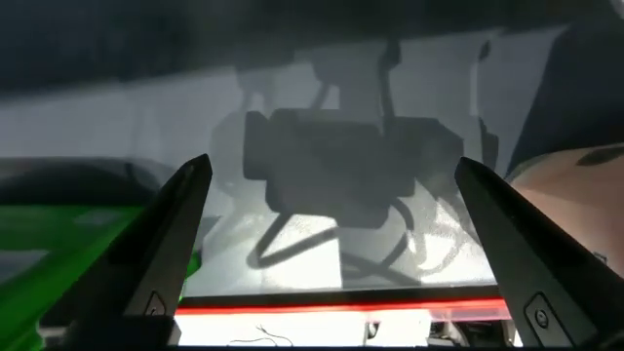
<question>Figure out whether the green pack at x=58, y=244 or the spot at x=20, y=180 is nearer the camera.</question>
<answer>The green pack at x=58, y=244</answer>
<question>how far away is the spot at x=601, y=193 from the camera in this shot</question>
<answer>11 cm</answer>
<question>Depth estimate for the spot at x=606, y=322, please.</question>
<answer>6 cm</answer>
<question>Could you work out the distance between the green pack at x=58, y=244 and the spot at x=568, y=140?</question>
<answer>25 cm</answer>
<question>I need to know: is the spot at x=394, y=130 over 8 cm from the camera?</question>
<answer>Yes</answer>
<question>The spot at x=320, y=164 — depth?</question>
<answer>18 cm</answer>
